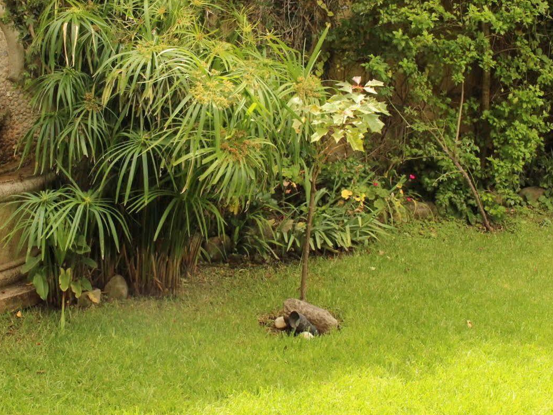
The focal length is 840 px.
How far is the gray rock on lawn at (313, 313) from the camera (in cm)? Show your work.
Edges: (283, 302), (338, 327)
True size: about 28.1 cm
Size in the image = sqrt((338 - 283)^2 + (327 - 302)^2) = 60 px
Depth = focal length * true size / size in the image = 840 * 28.1 / 60 = 393.4 cm
